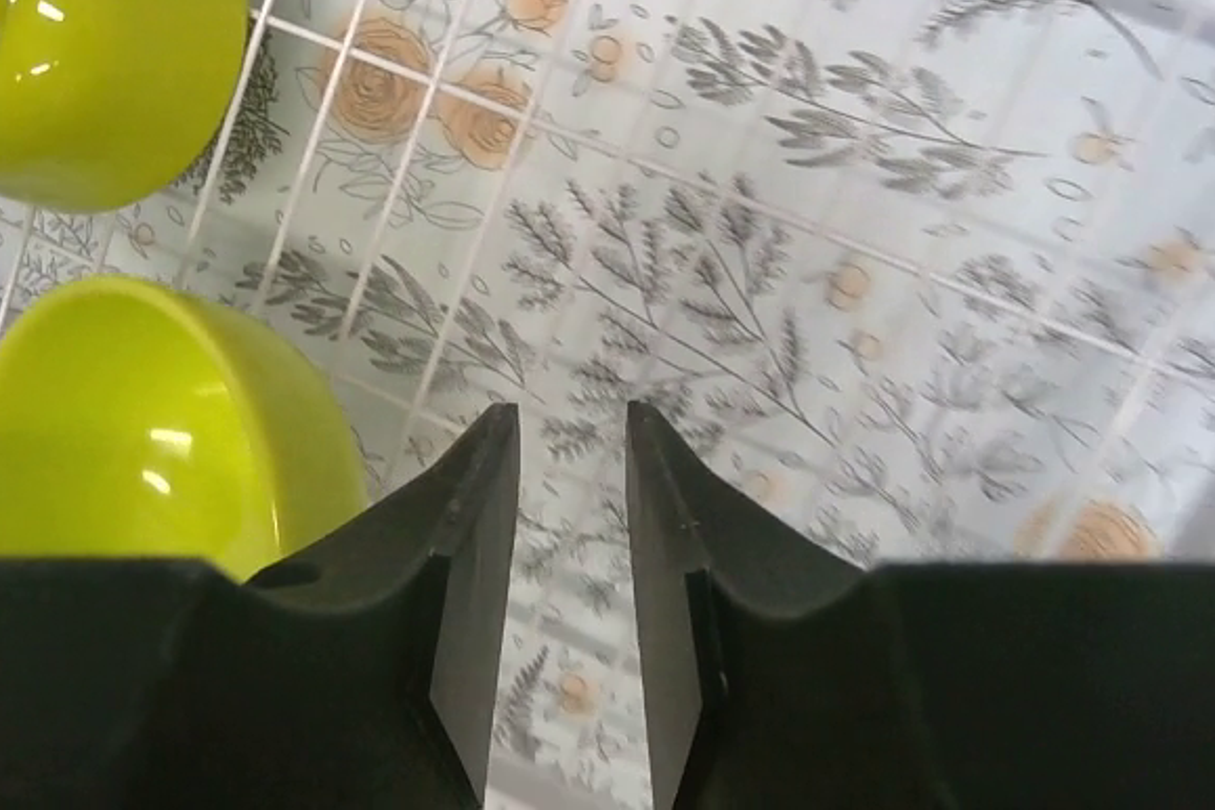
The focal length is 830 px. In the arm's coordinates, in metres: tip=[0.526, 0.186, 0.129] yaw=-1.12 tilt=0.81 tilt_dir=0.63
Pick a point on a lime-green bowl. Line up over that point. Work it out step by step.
Lime-green bowl: pixel (150, 422)
Spot straight below the gripper: (642, 348)
Gap right in the image ≈ -0.121 m
Gap up in the image ≈ -0.015 m
Image right, in the arm's axes = (cos(yaw), sin(yaw)) = (cos(-1.12), sin(-1.12)) = (0.436, -0.900)
Image up, in the arm's axes = (-sin(yaw), cos(yaw)) = (0.900, 0.436)
Move = gap right * image right + gap up * image up = -0.121 * (0.436, -0.900) + (-0.015) * (0.900, 0.436) = (-0.066, 0.102) m
New position = tip + move = (0.526, 0.186) + (-0.066, 0.102) = (0.460, 0.288) m
Length of the move = sqrt((-0.066)^2 + 0.102^2) = 0.121 m
Lined up before the move (within 0.02 m)? 0.121 >= 0.02, so no
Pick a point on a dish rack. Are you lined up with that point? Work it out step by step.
Dish rack: pixel (836, 158)
Spot straight below the gripper: (642, 348)
Gap right in the image ≈ 0.057 m
Gap up in the image ≈ 0.058 m
Image right, in the arm's axes = (cos(yaw), sin(yaw)) = (cos(-1.12), sin(-1.12)) = (0.436, -0.900)
Image up, in the arm's axes = (-sin(yaw), cos(yaw)) = (0.900, 0.436)
Move = gap right * image right + gap up * image up = 0.057 * (0.436, -0.900) + 0.058 * (0.900, 0.436) = (0.077, -0.026) m
New position = tip + move = (0.526, 0.186) + (0.077, -0.026) = (0.603, 0.160) m
Length of the move = sqrt(0.077^2 + (-0.026)^2) = 0.081 m
Lined up (within 0.02 m)? 0.081 >= 0.02, so no
